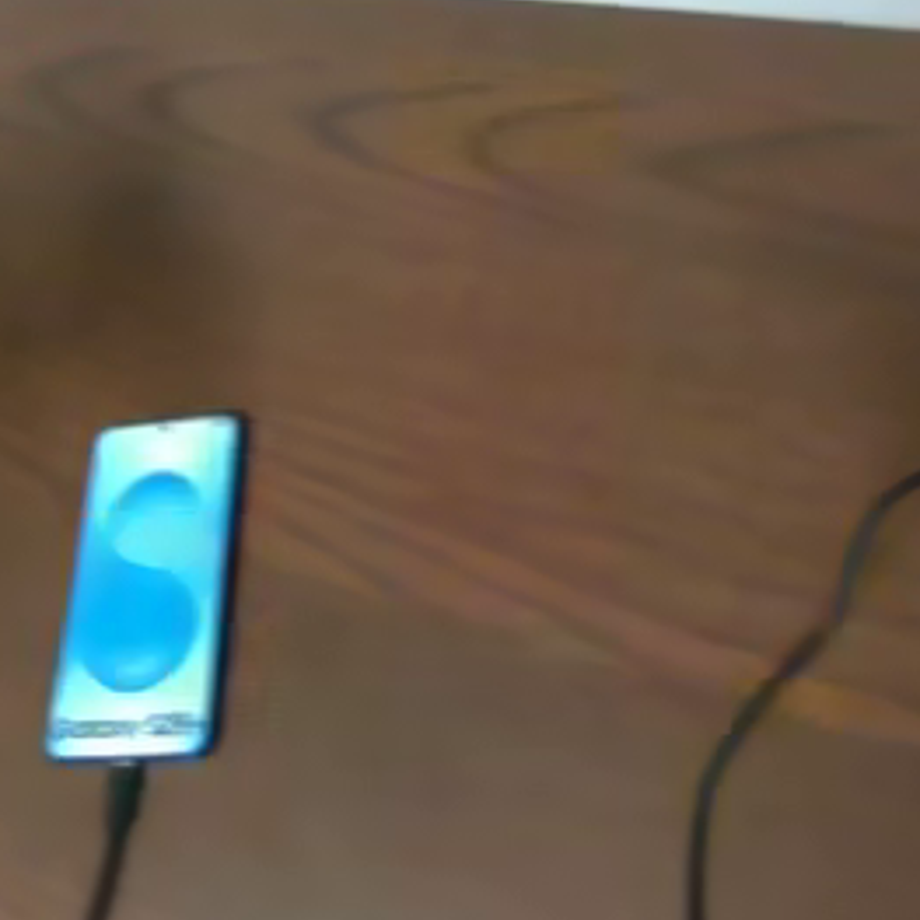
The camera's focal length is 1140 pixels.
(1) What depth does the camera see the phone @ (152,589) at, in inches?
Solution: 19.6 in.
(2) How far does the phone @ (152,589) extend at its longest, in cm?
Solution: I'd say 15.4 cm.
